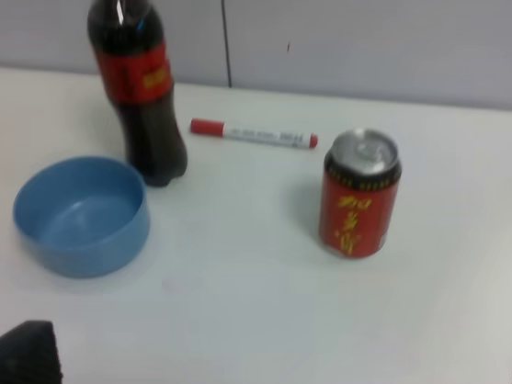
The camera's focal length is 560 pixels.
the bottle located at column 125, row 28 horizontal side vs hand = Left.
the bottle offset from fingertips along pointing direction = 37.1 cm.
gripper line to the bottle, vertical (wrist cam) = Up by 4.3 cm.
